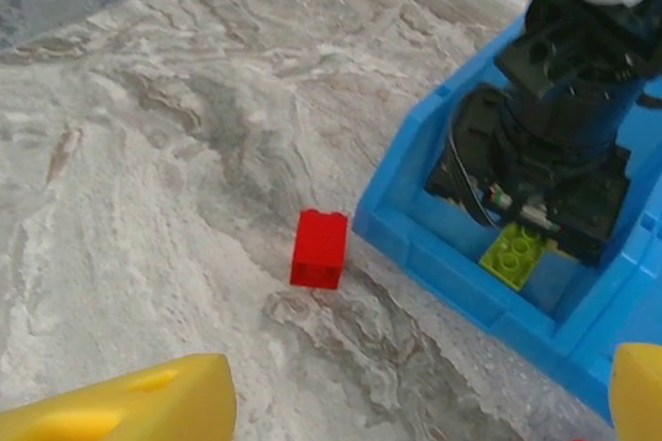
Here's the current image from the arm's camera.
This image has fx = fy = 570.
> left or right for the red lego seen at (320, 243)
left
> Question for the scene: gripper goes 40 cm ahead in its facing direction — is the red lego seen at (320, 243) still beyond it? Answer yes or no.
No
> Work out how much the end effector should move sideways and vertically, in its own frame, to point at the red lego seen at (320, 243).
Left by 5.9 cm, down by 12.8 cm
